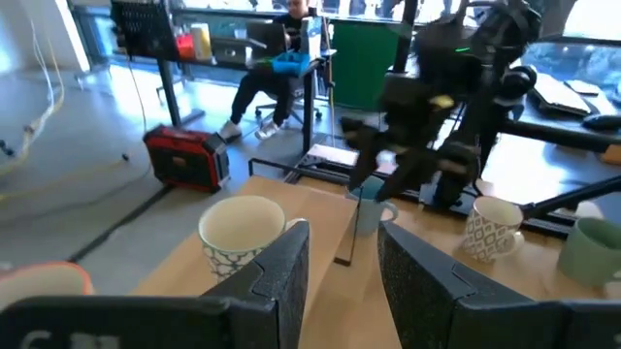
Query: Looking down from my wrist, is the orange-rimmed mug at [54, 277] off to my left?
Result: yes
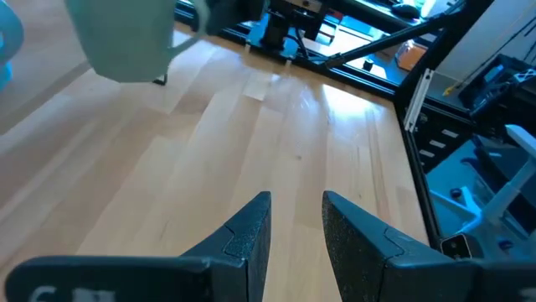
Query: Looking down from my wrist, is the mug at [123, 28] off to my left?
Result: yes
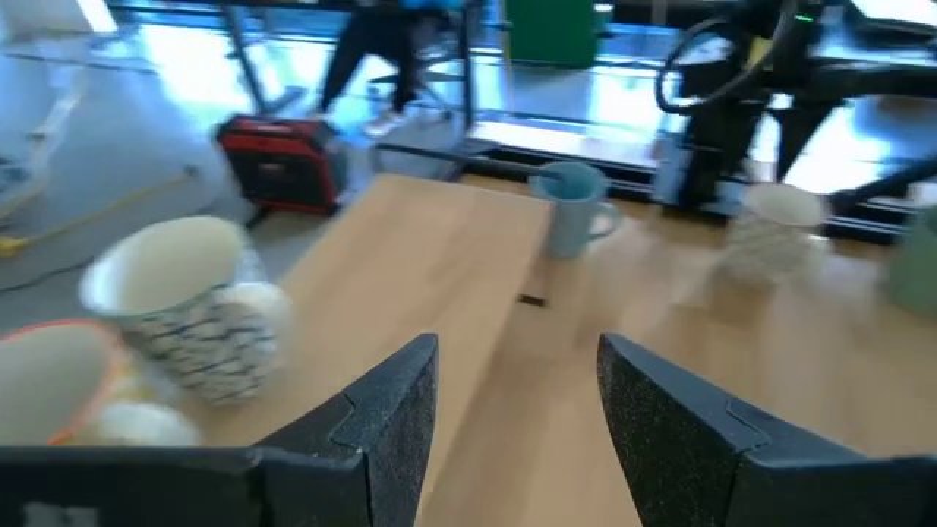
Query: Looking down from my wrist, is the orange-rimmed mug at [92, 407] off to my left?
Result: yes
